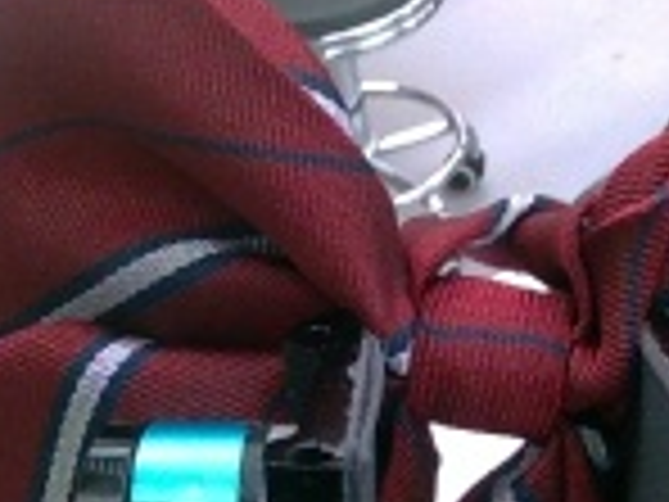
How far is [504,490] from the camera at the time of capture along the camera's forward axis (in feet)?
0.289

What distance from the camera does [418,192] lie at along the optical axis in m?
1.443

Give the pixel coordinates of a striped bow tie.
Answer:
[440, 345]

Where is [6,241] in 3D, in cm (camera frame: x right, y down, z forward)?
(-3.1, -0.1, 9.8)

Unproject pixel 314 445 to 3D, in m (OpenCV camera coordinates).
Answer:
(-0.001, 0.014, 0.072)

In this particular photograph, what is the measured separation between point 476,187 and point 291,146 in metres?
1.449

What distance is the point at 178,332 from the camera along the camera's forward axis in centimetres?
9.6

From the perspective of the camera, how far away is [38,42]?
9.3 centimetres

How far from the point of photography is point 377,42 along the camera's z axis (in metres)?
1.153

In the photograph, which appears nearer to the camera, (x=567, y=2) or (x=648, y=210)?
(x=648, y=210)

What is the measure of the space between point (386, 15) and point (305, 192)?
42.98 inches

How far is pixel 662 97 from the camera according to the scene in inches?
65.26

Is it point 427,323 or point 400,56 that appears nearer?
point 427,323

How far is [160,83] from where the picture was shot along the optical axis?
0.296ft

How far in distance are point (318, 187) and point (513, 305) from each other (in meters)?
0.021

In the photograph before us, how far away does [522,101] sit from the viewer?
5.628 ft

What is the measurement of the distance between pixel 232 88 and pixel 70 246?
0.022m
